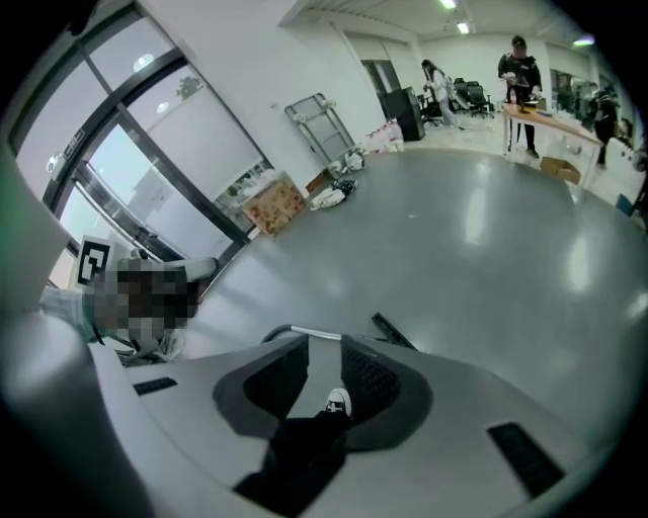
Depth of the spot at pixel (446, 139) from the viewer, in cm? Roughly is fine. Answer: Depth: 186 cm.
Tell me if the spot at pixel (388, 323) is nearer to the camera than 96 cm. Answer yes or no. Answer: yes
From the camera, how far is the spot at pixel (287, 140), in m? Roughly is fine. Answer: Around 1.50 m.
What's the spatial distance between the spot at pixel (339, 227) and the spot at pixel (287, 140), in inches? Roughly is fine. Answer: I'd say 52 in.
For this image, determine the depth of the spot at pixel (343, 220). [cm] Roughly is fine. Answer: Around 126 cm.
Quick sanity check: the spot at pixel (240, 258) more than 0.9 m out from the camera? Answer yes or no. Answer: yes
